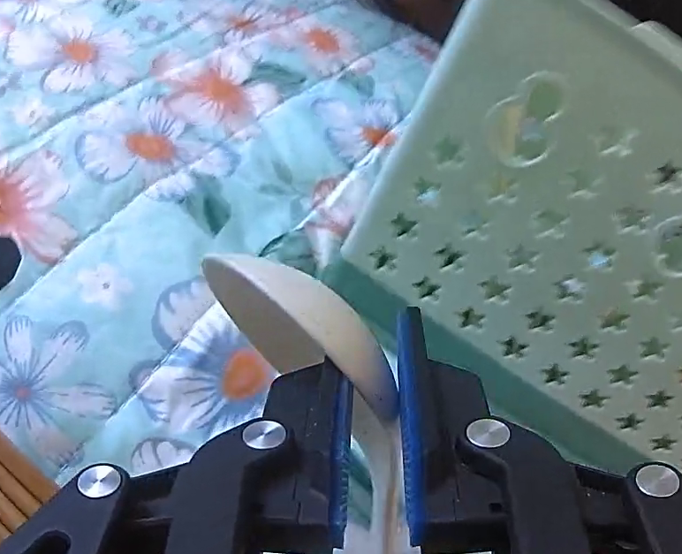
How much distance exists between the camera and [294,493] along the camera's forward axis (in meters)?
0.08

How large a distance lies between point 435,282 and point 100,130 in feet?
0.48

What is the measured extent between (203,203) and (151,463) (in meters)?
0.10

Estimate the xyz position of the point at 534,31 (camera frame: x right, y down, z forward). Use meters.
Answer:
(0.049, -0.062, 0.122)

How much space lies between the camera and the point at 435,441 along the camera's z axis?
8.3cm

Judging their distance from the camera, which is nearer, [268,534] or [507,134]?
[268,534]

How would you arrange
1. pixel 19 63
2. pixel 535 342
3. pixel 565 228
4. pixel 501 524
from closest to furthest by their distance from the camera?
pixel 501 524 < pixel 565 228 < pixel 535 342 < pixel 19 63

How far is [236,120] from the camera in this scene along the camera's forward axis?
23.9 cm

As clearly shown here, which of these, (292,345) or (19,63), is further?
(19,63)

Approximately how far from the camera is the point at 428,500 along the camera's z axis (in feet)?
0.24

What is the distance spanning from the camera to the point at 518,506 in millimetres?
65

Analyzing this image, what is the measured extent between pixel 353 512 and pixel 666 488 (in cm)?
10.1

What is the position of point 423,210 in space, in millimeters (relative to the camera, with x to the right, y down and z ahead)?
(26, -21, 169)

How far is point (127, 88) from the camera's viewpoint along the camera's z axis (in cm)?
22.2

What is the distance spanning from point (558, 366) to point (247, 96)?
0.611 ft

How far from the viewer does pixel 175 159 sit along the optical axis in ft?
0.69

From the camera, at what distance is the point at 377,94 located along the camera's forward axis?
0.979 ft

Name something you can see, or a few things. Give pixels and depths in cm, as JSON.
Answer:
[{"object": "green utensil holder", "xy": [617, 270], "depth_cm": 14.7}, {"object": "white spoon", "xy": [294, 319], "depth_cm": 10.7}]
